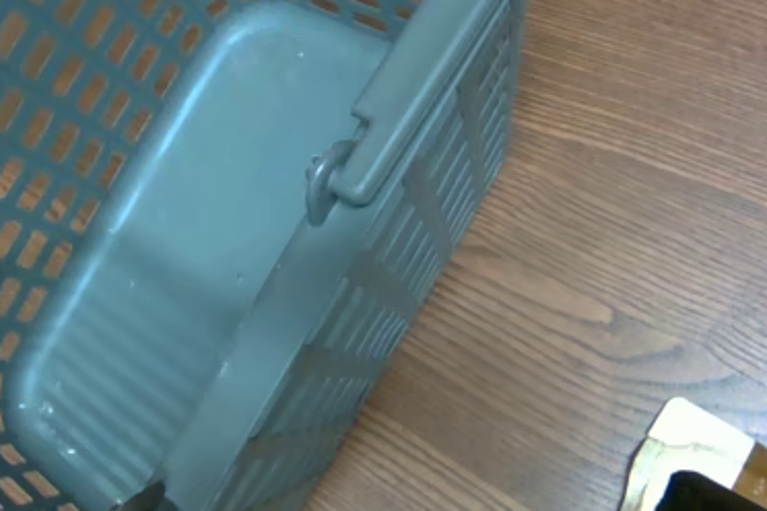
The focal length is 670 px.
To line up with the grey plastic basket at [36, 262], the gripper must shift left.
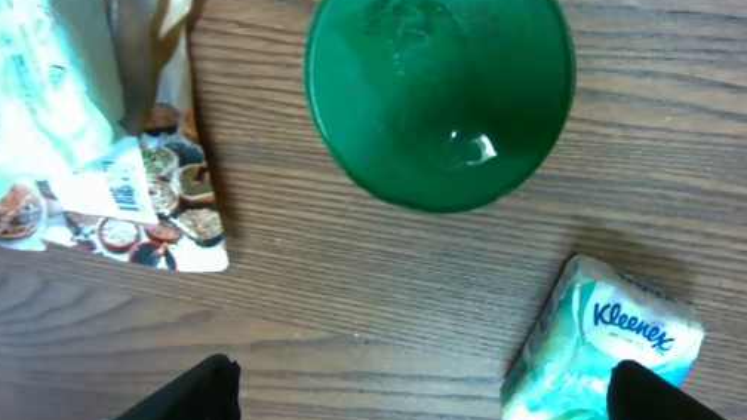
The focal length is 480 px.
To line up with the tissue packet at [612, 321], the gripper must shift right.
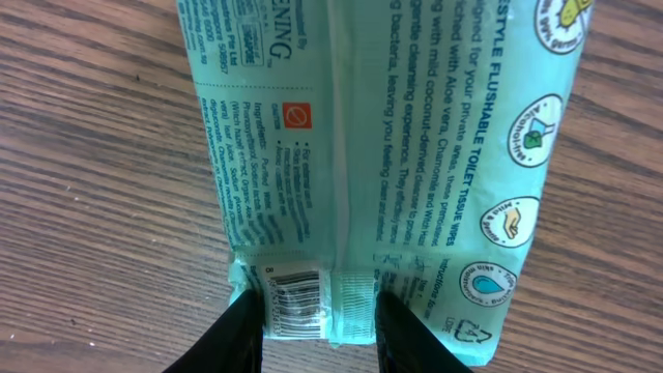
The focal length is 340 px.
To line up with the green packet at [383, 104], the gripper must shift right.
